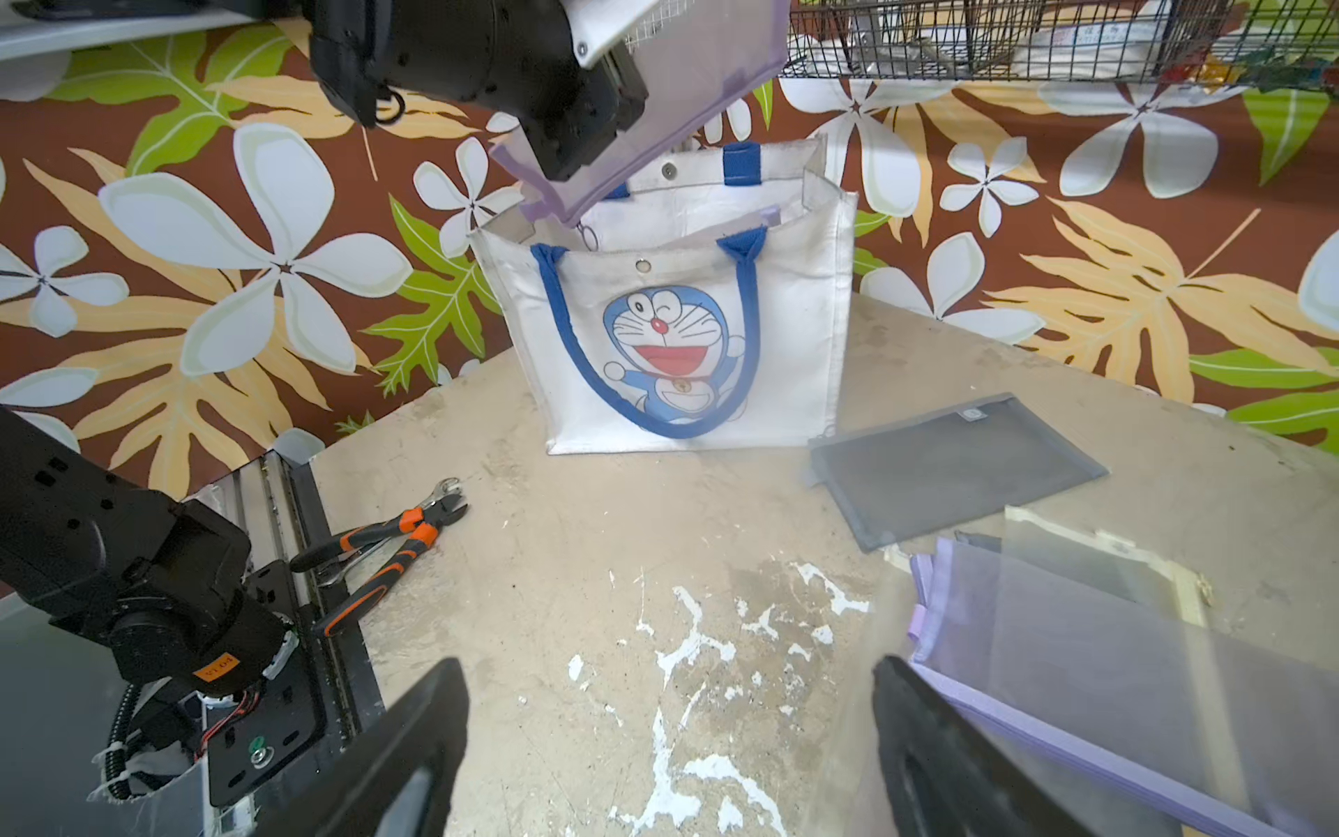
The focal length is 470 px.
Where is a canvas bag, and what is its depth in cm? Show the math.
Location: (676, 309)
Edge pixels: (500, 304), (850, 291)
Size in the image = sqrt((850 - 500)**2 + (304 - 291)**2) = 350 px
Physical size ~ 30.0 cm
Distance from the camera = focal length * physical size / size in the image = 470 * 30.0 / 350 = 40.3 cm
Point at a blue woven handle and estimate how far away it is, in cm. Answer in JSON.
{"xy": [746, 242], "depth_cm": 33.2}
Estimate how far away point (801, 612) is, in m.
0.370
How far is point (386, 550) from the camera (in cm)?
46.2
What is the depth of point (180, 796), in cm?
33.5
